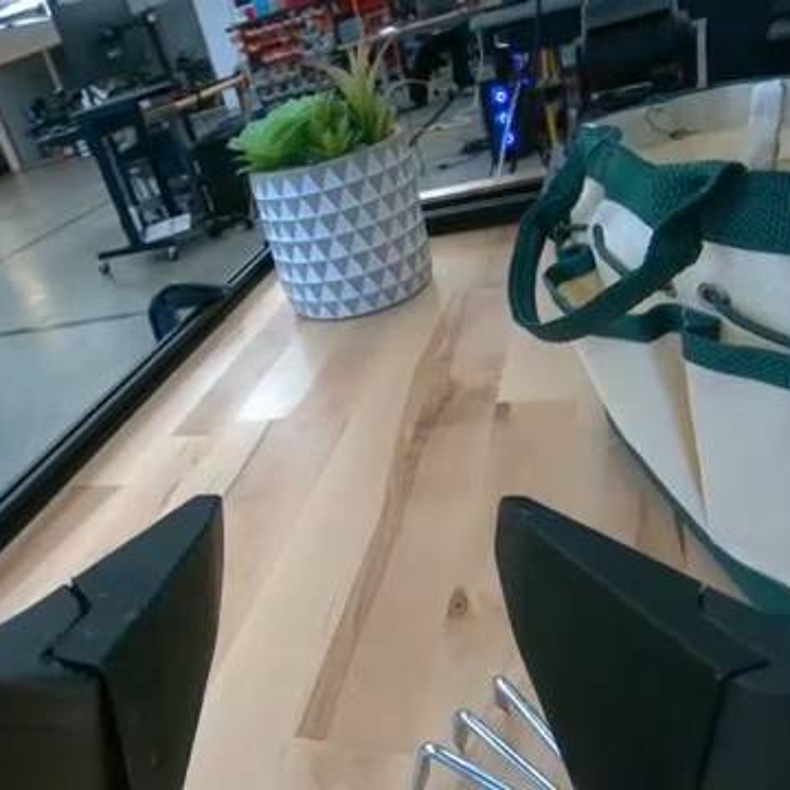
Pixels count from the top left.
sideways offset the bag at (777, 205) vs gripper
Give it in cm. right: 10.4 centimetres
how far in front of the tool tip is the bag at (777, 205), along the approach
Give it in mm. 78 millimetres
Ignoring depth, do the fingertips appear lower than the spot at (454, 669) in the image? no
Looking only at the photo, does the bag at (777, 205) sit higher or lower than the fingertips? higher
